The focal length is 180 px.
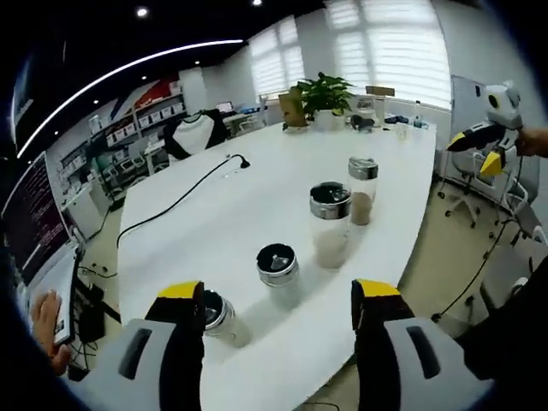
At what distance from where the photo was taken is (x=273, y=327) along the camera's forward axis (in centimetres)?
19.5

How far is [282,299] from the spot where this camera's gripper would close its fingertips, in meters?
0.104

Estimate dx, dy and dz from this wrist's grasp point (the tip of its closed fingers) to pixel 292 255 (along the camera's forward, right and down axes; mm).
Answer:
(63, 16, 5)

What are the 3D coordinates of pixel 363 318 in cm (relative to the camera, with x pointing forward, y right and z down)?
(7.1, 4.3, 5.9)

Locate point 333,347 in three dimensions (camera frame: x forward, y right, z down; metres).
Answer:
(0.159, 0.064, 0.173)

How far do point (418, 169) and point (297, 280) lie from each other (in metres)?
0.564

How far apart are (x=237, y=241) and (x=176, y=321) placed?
28.5 centimetres

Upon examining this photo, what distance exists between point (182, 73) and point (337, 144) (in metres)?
5.248

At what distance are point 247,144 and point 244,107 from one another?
3.096m

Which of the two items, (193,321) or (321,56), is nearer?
(193,321)

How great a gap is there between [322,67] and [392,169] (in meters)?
2.720

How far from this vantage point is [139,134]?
130.49 inches

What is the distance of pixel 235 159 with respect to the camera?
2.520 feet

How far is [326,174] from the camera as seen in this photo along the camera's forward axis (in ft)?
1.712

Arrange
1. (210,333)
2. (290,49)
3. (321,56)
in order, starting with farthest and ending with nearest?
1. (290,49)
2. (321,56)
3. (210,333)

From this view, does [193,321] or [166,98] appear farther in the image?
[166,98]

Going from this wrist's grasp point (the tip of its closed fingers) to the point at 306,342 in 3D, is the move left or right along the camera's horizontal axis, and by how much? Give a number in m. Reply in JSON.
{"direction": "right", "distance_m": 0.034}

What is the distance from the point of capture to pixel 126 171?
2948 mm

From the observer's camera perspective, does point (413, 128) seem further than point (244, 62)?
No

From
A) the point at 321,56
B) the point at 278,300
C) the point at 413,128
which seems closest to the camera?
the point at 278,300

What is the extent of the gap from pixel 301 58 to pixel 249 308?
11.376 ft

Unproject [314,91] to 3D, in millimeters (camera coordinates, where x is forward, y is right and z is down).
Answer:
(883, 200, -651)

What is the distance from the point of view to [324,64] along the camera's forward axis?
7.133 feet

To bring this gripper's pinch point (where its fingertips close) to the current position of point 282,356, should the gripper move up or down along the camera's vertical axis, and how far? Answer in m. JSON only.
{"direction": "down", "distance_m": 0.133}

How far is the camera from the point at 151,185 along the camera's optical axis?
0.739 m

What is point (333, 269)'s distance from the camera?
0.848 ft

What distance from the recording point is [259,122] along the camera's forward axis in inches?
106.65
